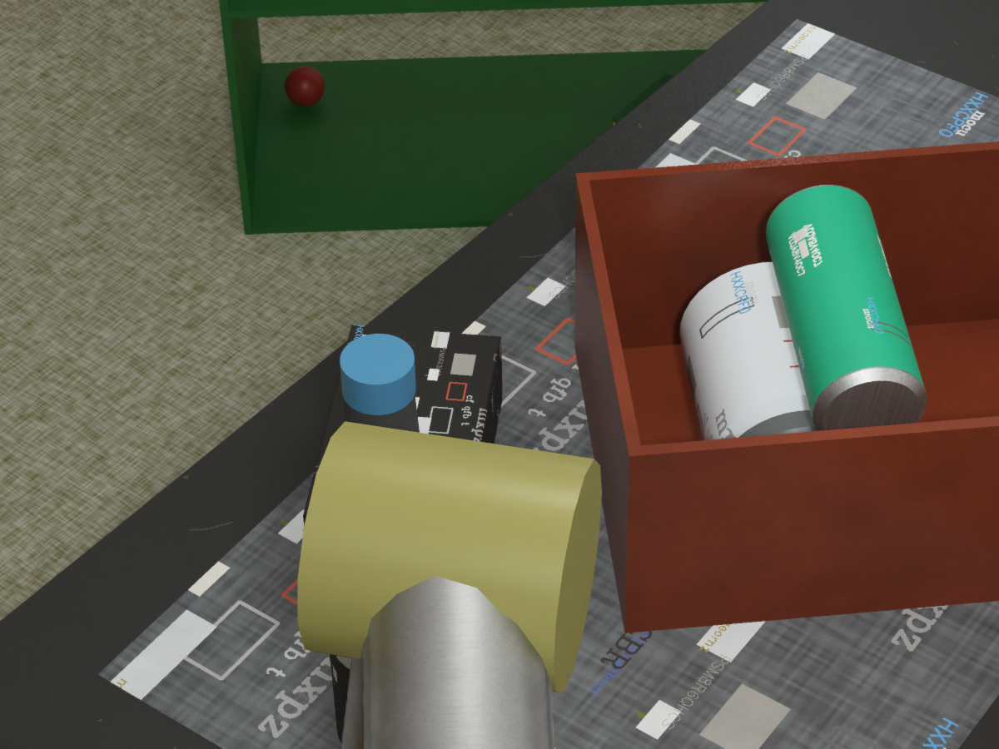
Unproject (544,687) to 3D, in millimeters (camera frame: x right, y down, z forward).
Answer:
(15, 103, 867)

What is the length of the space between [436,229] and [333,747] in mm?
1503

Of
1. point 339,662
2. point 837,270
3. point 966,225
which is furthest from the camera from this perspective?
point 966,225

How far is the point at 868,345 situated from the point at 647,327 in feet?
0.680

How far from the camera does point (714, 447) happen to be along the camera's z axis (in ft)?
3.848

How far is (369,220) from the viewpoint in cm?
267.3

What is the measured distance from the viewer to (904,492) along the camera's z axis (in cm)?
120.4

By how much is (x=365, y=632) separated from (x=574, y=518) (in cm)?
8.1

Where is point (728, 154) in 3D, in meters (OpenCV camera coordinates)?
(0.132, -0.127, 1.513)

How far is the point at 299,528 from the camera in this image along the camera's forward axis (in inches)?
51.39

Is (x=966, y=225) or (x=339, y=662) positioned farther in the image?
(x=966, y=225)

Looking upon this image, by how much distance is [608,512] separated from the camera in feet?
4.221

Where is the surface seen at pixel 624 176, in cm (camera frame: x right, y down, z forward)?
(6.3, -9.9, 131.1)

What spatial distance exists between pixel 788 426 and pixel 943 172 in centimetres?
18.2

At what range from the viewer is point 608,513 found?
1.287 metres

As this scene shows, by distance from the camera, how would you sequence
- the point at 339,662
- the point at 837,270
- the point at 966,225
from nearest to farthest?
the point at 339,662, the point at 837,270, the point at 966,225

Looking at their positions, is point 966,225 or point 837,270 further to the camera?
point 966,225

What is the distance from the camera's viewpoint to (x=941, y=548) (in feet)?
4.044

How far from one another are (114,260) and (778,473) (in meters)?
1.556

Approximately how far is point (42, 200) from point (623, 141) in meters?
1.312

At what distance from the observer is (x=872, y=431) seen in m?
1.178

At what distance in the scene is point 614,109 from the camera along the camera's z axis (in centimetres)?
279.9
